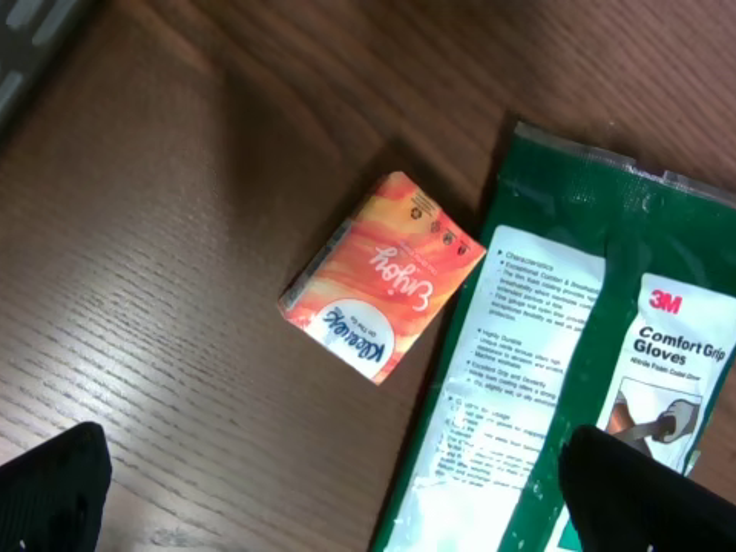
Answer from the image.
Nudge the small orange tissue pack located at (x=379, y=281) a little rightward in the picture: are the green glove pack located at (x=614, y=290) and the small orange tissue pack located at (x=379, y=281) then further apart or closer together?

closer together

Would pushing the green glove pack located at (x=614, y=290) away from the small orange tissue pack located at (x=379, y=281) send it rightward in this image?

yes

